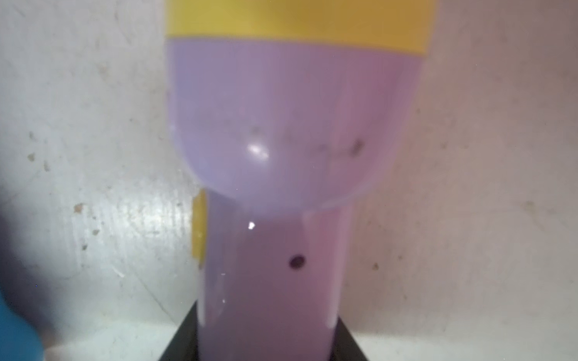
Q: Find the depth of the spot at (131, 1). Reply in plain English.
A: From the viewpoint of this photo, the spot at (131, 1) is 0.061 metres away.
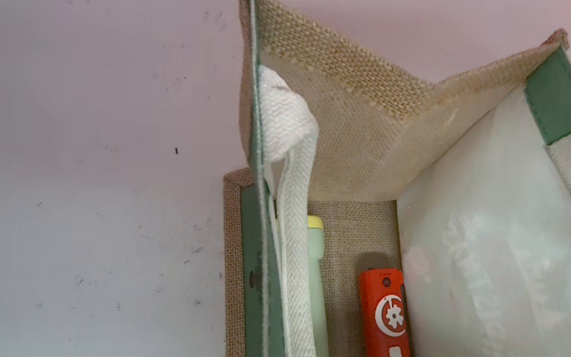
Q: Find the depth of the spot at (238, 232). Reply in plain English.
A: From the viewpoint of this photo, the spot at (238, 232) is 0.371 metres away.
